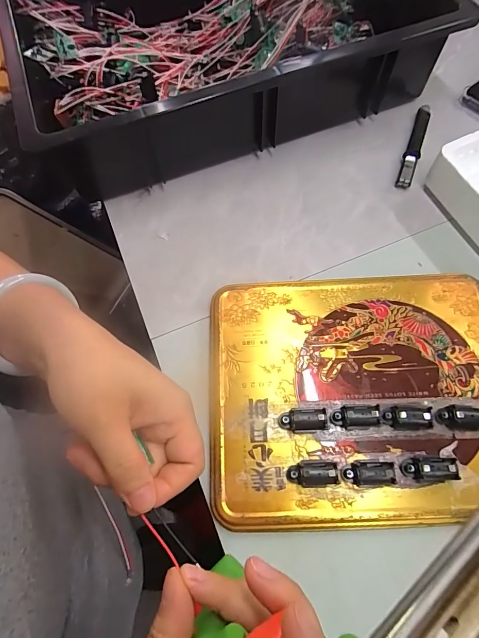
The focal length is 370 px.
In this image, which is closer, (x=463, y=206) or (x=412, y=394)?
(x=412, y=394)

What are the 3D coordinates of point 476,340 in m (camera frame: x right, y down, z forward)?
(0.194, 0.018, 0.300)

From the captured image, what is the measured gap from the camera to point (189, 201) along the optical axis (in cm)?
39.3

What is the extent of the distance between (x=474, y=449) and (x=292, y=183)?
294 millimetres

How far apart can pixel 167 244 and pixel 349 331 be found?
19.7 cm

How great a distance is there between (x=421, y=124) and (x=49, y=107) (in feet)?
1.46

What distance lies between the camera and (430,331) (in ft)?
0.99

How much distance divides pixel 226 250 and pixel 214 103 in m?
0.13

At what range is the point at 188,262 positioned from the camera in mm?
360

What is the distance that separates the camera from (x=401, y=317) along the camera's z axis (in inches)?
12.20

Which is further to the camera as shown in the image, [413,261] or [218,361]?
[413,261]

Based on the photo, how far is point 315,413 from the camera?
0.878 feet

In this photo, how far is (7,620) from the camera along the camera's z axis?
15.1 cm

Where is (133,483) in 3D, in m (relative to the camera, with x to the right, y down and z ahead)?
(-0.050, 0.077, 0.172)

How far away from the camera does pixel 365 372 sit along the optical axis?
0.956 feet

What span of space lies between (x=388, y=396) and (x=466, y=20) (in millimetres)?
364

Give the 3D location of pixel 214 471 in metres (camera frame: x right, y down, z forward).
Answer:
(-0.019, 0.111, 0.267)

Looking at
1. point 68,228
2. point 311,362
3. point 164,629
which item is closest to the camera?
point 164,629

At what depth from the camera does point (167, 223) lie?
380 mm

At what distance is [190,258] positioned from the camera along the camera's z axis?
1.184 ft

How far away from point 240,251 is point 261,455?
19.1 centimetres

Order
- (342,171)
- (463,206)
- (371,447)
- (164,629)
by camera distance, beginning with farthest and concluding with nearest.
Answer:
(342,171) > (463,206) > (371,447) > (164,629)

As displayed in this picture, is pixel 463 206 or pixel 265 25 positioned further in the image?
pixel 265 25
